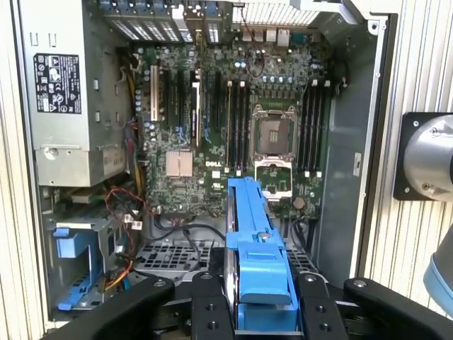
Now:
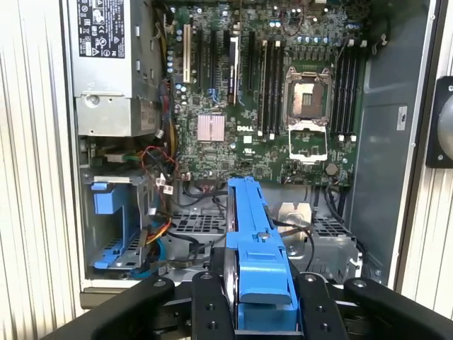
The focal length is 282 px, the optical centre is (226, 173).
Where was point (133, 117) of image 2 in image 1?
[92, 167]
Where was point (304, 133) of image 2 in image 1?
[271, 168]
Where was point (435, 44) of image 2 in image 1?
[383, 98]
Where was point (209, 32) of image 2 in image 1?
[176, 71]
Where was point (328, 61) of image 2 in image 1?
[293, 99]
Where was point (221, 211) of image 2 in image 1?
[191, 242]
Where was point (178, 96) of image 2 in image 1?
[146, 133]
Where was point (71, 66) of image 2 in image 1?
[29, 121]
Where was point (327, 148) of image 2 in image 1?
[293, 183]
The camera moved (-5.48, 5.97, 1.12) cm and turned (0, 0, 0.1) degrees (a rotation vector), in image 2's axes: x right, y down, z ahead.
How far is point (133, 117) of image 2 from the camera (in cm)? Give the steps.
Match in image 1: (92, 167)
Lens distortion: small
With the camera's turn undone = (92, 167) rotated by (0, 0, -0.1) degrees = (92, 167)
Parallax in y = 167 - 117 = 50 px
Pixels from centre = 167 - 173 = -6 px
Depth = (focal length * move down - pixels from centre * move ahead) / parallax = (282 * 5.97 - (-6) * 1.12) / 50 = (1683.54 - (-6.72)) / 50 = 1690.26 / 50 = 33.8 cm
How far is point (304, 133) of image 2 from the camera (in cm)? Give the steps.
Match in image 1: (271, 168)
Lens distortion: small
With the camera's turn undone = (271, 168) rotated by (0, 0, -0.1) degrees = (271, 168)
Parallax in y = 168 - 133 = 35 px
Pixels from centre = 168 - 173 = -5 px
Depth = (focal length * move down - pixels from centre * move ahead) / parallax = (282 * 5.97 - (-5) * 1.12) / 35 = (1683.54 - (-5.6)) / 35 = 1689.14 / 35 = 48.3 cm
